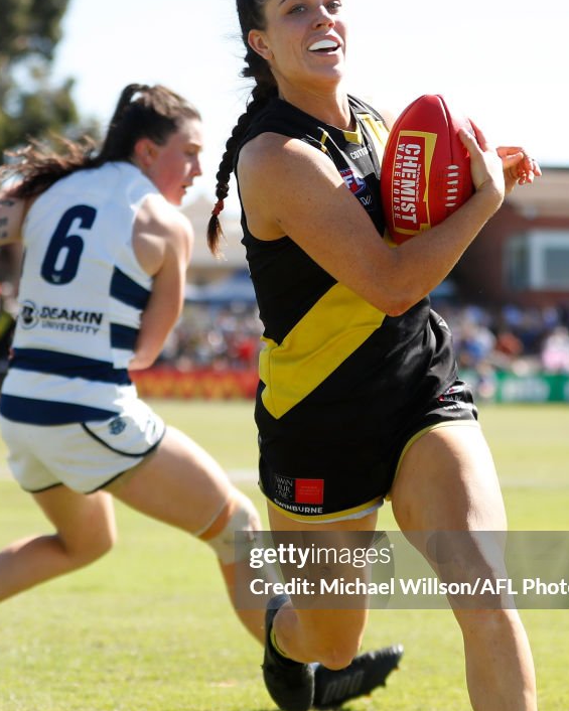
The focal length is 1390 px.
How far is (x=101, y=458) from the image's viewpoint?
4.96m

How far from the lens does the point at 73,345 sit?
5074 mm

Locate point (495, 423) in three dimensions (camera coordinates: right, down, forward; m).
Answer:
(3.89, 1.25, 25.67)

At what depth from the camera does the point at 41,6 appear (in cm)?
5647

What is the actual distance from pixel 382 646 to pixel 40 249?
8.22ft

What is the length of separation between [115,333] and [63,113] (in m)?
52.8

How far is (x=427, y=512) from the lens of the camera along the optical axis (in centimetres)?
362

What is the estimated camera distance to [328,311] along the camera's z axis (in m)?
3.81

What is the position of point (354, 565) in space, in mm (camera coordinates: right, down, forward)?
(199, 594, 3919)

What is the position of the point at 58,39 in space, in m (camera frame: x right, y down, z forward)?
(-9.24, -12.93, 56.98)

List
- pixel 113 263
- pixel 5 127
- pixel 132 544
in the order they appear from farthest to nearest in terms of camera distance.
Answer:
pixel 5 127 → pixel 132 544 → pixel 113 263

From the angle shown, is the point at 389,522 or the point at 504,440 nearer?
the point at 389,522

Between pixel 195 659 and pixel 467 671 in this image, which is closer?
pixel 467 671

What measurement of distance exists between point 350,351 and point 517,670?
0.95m

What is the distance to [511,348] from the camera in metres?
40.8

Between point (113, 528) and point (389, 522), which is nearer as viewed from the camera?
point (113, 528)

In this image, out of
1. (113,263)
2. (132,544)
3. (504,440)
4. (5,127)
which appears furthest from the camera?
(5,127)

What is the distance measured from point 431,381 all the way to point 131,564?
209 inches

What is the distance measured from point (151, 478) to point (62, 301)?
73 cm

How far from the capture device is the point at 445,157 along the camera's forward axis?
12.1ft

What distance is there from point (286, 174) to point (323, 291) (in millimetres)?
351

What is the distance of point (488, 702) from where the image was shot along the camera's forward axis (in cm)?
346

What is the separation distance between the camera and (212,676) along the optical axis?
566 cm
